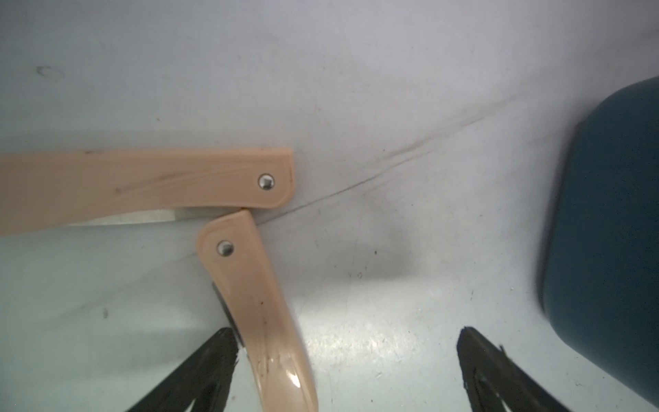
From the lens, the point at column 477, row 86 is about 4.3 inches away.
In camera coordinates, the point at column 316, row 380 has a depth of 4.3 inches.
As for the point at column 317, row 292 and the point at column 238, row 161, the farther away is the point at column 317, row 292.
